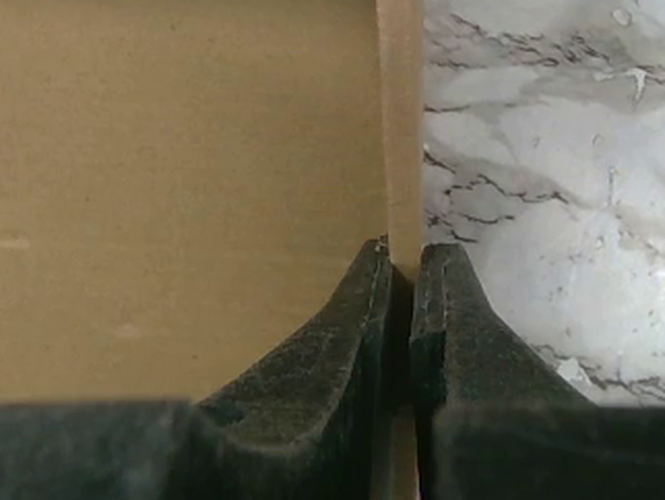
Q: For this image, determine the depth of pixel column 321, row 29.
(1) 28.7 cm
(2) 4.5 cm
(3) 8.3 cm
(4) 15.4 cm
A: 4
Q: For this image, determine the depth of pixel column 319, row 275.
(1) 28.2 cm
(2) 46.7 cm
(3) 77.2 cm
(4) 17.1 cm
A: 4
Q: For this image, determine the depth of pixel column 91, row 385.
(1) 19.4 cm
(2) 10.4 cm
(3) 36.5 cm
(4) 5.5 cm
A: 1
Q: For this image, determine the depth of pixel column 378, row 155.
(1) 16.0 cm
(2) 34.7 cm
A: 1
Q: For this image, determine the depth of pixel column 226, row 246.
(1) 9.5 cm
(2) 2.8 cm
(3) 5.1 cm
(4) 17.4 cm
A: 4
Q: For this image, determine the depth of pixel column 174, row 131.
(1) 35.7 cm
(2) 8.0 cm
(3) 3.8 cm
(4) 16.9 cm
A: 4
Q: How far from the camera would you say pixel column 248, row 319 is?
(1) 9.7 cm
(2) 59.6 cm
(3) 17.8 cm
(4) 32.6 cm
A: 3
Q: Give me the direct distance from pixel column 321, row 29 to pixel column 91, row 385.
(1) 9.6 cm
(2) 5.8 cm
A: 1
